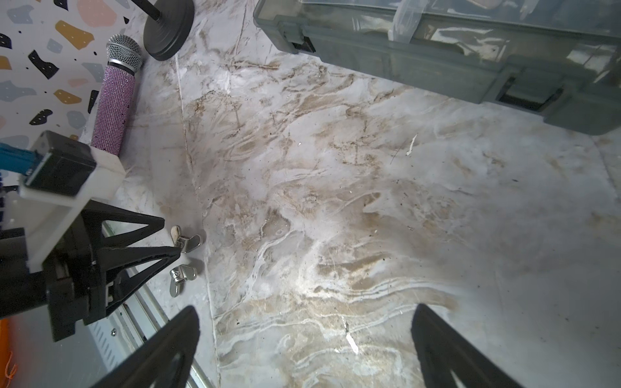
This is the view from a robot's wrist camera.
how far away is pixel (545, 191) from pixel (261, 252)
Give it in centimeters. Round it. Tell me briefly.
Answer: Around 24 cm.
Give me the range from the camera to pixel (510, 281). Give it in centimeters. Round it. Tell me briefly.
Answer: About 15 cm from the camera.
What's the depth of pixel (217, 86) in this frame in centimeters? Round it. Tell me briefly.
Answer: 31 cm or so.
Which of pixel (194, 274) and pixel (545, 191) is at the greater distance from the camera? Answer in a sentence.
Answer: The farther one is pixel (194, 274).
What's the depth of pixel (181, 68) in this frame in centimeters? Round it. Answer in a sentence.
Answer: I'd say 35 cm.
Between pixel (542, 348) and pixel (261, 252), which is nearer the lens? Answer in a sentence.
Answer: I'd say pixel (542, 348).
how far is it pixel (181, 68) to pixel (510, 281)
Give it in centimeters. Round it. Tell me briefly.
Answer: Looks like 46 cm.
